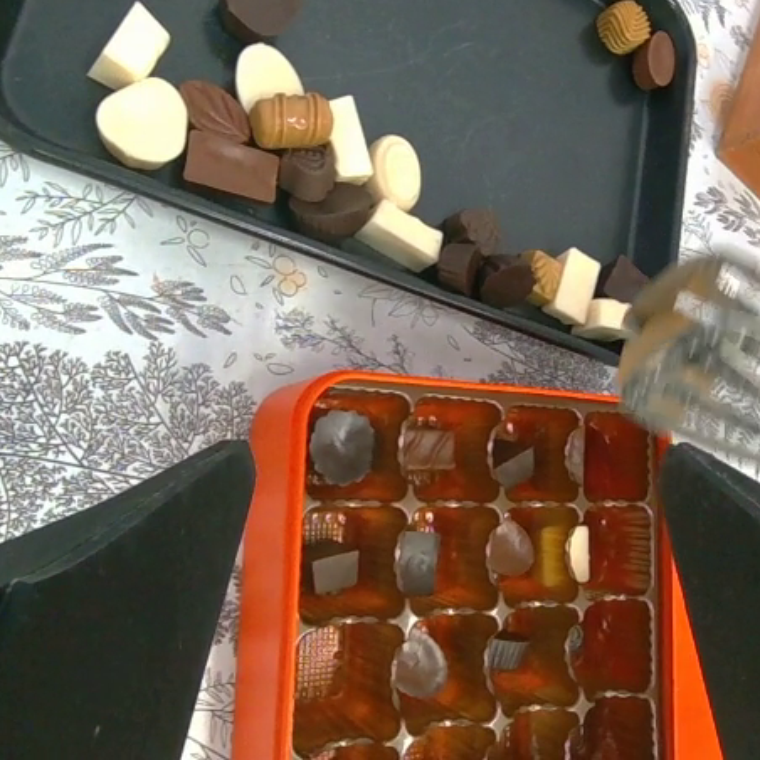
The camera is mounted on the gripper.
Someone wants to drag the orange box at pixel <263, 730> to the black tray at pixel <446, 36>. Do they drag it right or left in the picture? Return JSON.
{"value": "right"}
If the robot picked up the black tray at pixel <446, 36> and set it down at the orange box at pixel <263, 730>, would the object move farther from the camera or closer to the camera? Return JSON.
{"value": "closer"}
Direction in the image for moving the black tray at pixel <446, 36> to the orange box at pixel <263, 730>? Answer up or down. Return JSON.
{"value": "down"}
